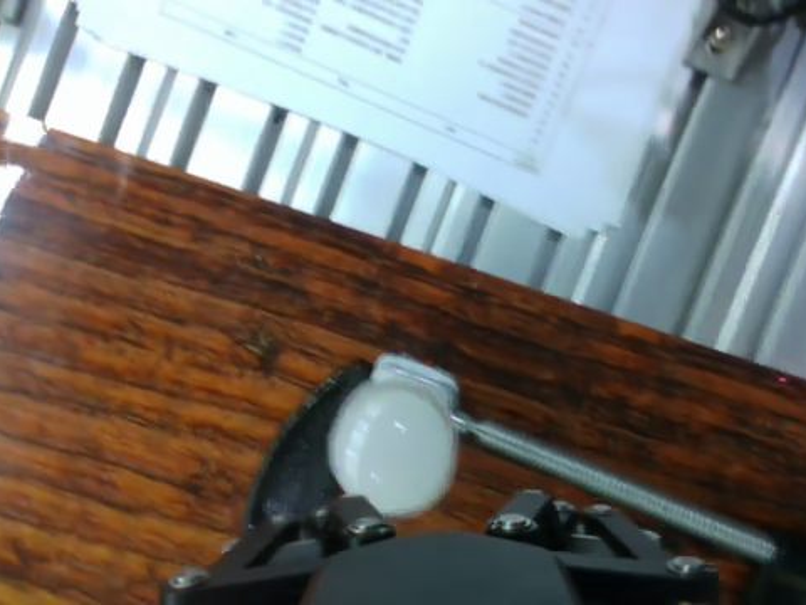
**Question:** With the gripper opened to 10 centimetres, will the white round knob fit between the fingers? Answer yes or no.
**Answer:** Yes

